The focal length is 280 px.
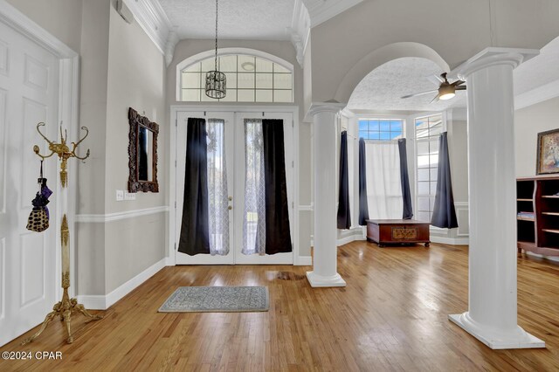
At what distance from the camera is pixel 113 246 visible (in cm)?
293

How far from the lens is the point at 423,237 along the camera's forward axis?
608 centimetres

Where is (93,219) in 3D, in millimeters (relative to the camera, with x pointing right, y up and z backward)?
(-1854, -334, -2793)

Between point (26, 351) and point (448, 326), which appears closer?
point (26, 351)

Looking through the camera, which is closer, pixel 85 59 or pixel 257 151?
pixel 85 59

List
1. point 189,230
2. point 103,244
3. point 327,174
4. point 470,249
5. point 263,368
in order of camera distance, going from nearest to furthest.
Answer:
point 263,368 < point 470,249 < point 103,244 < point 327,174 < point 189,230

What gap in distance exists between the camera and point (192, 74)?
4613 mm

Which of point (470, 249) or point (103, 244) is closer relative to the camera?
point (470, 249)

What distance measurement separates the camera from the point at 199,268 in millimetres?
4281

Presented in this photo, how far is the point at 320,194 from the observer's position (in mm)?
3568

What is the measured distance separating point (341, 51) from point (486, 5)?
1368 mm

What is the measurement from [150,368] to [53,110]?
7.91 feet

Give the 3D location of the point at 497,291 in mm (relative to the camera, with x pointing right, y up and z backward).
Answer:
(1648, -796, -2125)

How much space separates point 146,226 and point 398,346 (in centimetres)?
318

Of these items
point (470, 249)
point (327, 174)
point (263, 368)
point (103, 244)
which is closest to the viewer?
point (263, 368)

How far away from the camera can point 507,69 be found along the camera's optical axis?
7.18 feet

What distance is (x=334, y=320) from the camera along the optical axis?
8.34 feet

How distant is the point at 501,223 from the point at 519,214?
3.95 metres

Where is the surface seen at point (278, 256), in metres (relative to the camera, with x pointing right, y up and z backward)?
(-0.02, -1.12, -4.47)

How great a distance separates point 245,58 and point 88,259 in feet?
12.0

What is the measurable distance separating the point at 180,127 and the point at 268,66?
5.72ft

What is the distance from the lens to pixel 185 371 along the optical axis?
5.95 feet

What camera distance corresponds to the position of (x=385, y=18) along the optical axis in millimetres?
2822
